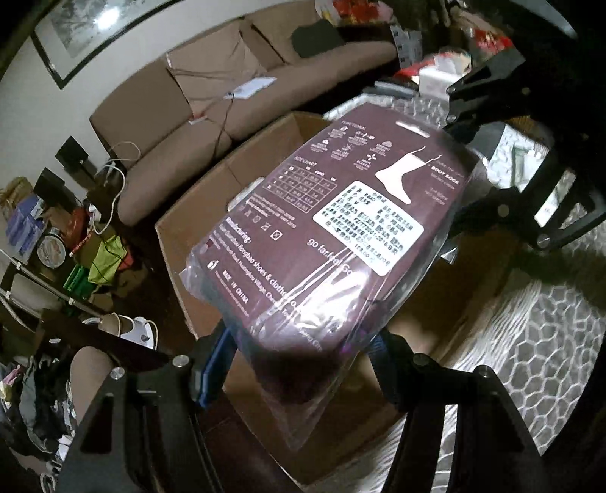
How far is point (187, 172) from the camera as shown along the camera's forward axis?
82.9 centimetres

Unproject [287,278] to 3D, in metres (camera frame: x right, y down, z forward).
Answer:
(-0.005, 0.008, 0.084)

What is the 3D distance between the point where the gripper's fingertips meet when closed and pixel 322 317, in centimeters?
5.7

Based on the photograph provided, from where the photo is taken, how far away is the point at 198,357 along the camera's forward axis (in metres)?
0.078

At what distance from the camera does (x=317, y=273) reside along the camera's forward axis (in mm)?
82

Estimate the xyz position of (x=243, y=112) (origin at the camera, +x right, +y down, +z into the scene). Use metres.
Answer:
(-0.242, -0.581, 0.814)

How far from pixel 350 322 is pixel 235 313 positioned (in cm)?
4.2

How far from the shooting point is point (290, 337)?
76mm

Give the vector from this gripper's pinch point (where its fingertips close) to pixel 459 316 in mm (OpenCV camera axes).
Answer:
(183, 35, 92)

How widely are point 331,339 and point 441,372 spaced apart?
0.146ft

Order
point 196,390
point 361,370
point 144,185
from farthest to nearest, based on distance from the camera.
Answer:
point 144,185 > point 361,370 > point 196,390

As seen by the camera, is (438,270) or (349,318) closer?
(349,318)

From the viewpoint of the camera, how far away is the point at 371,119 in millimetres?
111

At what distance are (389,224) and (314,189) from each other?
3.5cm

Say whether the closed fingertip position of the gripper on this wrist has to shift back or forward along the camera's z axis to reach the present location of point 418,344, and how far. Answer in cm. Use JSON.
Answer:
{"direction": "forward", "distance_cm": 9.6}

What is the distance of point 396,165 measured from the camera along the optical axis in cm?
9.5

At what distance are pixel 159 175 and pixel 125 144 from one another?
462 mm

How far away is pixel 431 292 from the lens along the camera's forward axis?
0.249 meters

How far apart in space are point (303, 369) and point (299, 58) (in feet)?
5.225

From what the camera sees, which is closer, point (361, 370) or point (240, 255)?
point (240, 255)

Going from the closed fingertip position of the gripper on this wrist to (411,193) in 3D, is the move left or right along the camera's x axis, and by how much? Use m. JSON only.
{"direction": "right", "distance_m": 0.045}

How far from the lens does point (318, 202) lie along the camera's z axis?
0.312ft

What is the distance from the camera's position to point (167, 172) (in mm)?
797

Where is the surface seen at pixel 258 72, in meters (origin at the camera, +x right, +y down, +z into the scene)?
(-0.254, -1.044, 1.027)

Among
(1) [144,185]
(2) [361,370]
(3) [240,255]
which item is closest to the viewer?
(3) [240,255]

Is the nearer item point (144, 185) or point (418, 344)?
point (418, 344)

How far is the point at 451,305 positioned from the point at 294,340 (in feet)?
0.785
